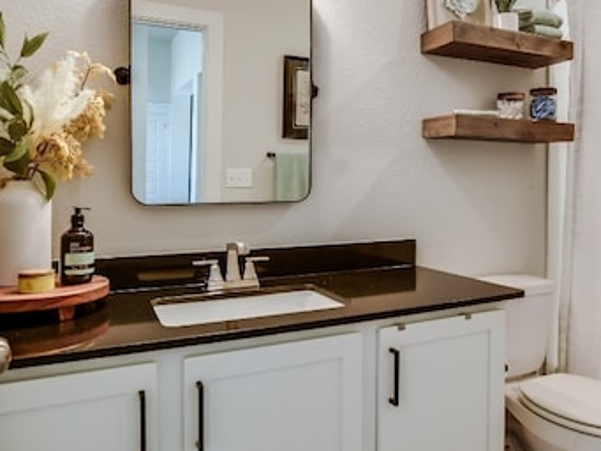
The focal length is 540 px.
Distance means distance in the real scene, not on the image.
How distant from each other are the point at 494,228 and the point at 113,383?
1.56 metres

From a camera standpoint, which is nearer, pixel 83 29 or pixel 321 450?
pixel 321 450

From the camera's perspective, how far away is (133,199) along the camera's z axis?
159cm

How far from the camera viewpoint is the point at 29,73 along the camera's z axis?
148cm

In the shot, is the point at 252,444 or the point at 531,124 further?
the point at 531,124

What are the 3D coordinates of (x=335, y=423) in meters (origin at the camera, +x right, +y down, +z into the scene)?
(0.09, 0.46, 1.27)

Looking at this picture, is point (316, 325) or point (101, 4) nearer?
point (316, 325)

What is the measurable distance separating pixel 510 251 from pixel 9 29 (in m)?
1.86

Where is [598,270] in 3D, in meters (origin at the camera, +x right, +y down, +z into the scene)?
(1.13, 0.17, 1.92)

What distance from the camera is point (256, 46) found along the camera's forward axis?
1.68m

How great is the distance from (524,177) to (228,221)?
4.10ft

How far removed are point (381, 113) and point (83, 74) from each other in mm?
954

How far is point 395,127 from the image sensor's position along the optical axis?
1906 millimetres

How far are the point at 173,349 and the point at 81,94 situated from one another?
0.64m

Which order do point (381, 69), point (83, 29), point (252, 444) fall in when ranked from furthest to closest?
point (381, 69), point (83, 29), point (252, 444)

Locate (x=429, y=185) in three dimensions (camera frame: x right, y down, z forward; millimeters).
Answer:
(489, -151, 1978)

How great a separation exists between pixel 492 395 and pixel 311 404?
1.85 feet

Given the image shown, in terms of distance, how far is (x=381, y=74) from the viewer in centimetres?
187

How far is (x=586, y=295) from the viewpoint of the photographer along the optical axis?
1.97 meters

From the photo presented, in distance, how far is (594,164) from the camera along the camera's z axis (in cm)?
191

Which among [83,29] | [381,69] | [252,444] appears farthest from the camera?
[381,69]

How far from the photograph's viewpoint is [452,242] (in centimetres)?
204

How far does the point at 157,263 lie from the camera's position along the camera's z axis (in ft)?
5.25
